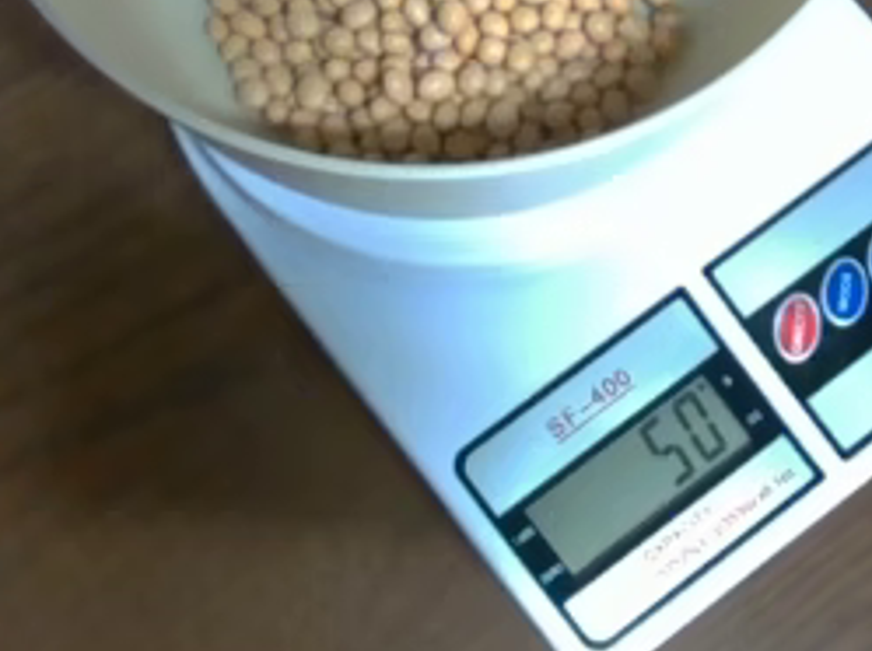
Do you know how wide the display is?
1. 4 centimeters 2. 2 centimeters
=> 2
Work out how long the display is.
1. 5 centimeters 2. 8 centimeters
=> 1
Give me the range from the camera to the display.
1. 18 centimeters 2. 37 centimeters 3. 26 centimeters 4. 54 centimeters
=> 3
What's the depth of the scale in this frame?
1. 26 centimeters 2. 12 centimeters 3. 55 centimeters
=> 1
